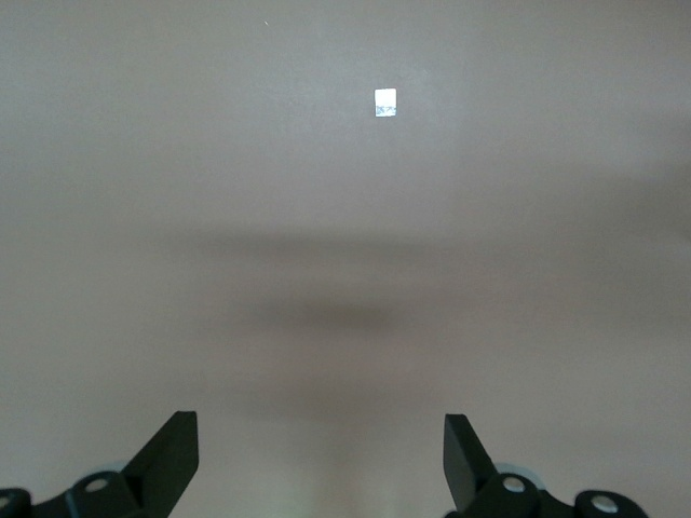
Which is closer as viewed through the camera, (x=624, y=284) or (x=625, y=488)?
(x=624, y=284)

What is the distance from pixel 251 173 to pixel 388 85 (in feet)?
0.629

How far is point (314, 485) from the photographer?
0.619 m

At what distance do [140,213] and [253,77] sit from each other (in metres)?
0.216

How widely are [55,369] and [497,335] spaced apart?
0.605 meters

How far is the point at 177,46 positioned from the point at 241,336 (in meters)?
0.358

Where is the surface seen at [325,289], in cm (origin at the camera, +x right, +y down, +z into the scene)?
(-3.0, 3.4, 54.5)

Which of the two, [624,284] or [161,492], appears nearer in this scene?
[161,492]

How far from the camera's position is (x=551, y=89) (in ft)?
1.593

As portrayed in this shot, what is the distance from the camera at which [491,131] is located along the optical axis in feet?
1.631

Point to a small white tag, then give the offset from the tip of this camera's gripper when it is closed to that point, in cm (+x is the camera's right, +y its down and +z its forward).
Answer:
[385, 101], offset (5.4, -25.1, 32.4)

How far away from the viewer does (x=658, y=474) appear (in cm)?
62.0

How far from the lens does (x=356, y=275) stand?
541 millimetres

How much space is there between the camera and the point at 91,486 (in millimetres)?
102

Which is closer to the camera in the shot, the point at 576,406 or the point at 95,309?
the point at 95,309

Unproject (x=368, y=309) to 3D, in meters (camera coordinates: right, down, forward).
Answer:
(0.026, 0.060, 0.552)

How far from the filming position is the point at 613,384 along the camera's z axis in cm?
58.2

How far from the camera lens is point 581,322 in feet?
1.834
